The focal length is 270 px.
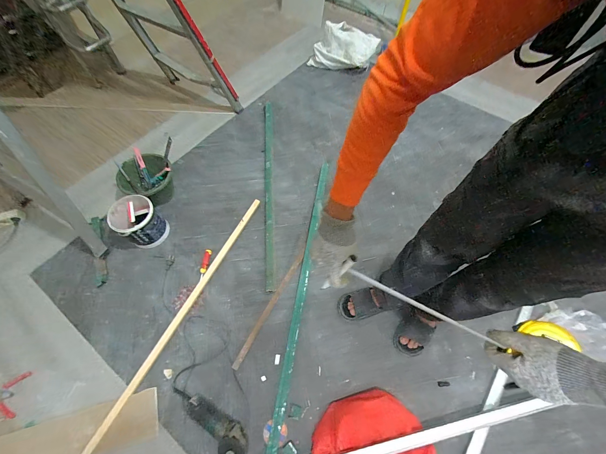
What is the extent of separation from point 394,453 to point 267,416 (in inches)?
17.51

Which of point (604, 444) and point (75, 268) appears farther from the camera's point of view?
point (75, 268)

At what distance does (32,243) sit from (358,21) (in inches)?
104.19

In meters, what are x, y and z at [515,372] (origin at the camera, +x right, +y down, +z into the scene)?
(0.322, 0.221, 0.401)

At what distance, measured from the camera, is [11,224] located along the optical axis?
4.397 feet

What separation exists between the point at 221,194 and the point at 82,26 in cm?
163.1

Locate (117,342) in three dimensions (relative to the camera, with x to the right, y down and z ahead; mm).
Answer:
(-773, 480, 1105)

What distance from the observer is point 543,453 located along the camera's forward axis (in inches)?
37.49

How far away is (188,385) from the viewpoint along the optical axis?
1.001 metres

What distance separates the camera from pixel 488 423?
0.917 m

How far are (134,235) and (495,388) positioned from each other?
1601 millimetres

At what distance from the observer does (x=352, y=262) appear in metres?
0.552

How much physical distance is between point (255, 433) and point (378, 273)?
0.801 meters

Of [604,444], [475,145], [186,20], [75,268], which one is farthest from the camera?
[475,145]

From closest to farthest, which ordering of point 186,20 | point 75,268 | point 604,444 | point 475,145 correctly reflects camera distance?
1. point 604,444
2. point 75,268
3. point 186,20
4. point 475,145

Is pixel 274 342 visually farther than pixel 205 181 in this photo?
No

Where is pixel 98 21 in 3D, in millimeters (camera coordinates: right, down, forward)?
(-1354, -1367, 1756)

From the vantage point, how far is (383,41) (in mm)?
1825

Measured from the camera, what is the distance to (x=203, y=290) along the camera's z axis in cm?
117.8

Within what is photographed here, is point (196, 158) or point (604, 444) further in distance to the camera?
point (196, 158)

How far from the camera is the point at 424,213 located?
4.580 ft

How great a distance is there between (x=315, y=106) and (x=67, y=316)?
5.820 feet

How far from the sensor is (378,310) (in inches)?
44.74
